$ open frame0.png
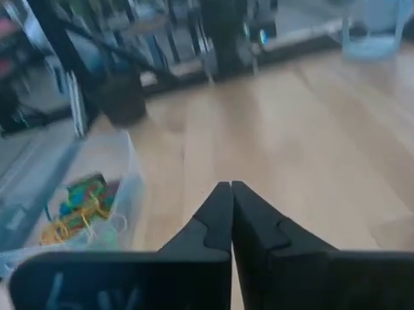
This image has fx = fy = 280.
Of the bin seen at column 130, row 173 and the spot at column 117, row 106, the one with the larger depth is the spot at column 117, row 106.
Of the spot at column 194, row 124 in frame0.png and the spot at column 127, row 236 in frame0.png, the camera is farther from the spot at column 194, row 124 in frame0.png.
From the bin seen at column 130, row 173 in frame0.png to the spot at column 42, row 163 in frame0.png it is 310 mm.
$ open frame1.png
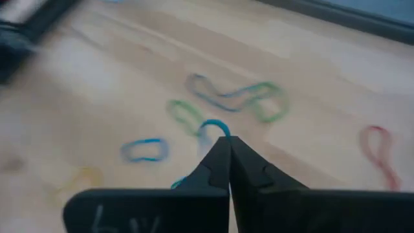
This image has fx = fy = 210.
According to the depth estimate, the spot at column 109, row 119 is 365 mm from the camera.
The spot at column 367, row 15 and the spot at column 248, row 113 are 257 mm apart.
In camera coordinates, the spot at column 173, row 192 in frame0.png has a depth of 391 mm.
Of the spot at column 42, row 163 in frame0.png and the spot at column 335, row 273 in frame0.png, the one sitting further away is the spot at column 42, row 163 in frame0.png.
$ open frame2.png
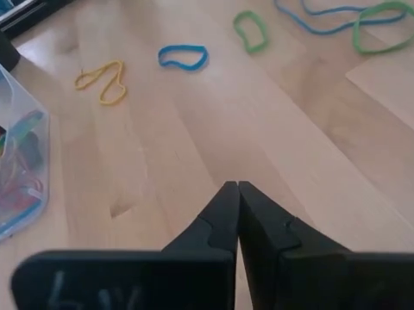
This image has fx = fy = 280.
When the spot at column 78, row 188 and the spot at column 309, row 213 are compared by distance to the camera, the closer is the spot at column 309, row 213.
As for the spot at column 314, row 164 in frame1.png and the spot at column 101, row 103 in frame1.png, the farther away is the spot at column 101, row 103 in frame1.png.
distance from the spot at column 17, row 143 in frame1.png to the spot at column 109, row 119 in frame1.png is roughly 182 mm
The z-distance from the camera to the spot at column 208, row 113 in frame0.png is 562 mm.
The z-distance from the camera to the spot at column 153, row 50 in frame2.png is 371 mm.
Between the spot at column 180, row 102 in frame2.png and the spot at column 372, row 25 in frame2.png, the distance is 198 mm.
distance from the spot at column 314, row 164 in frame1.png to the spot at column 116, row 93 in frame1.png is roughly 345 mm
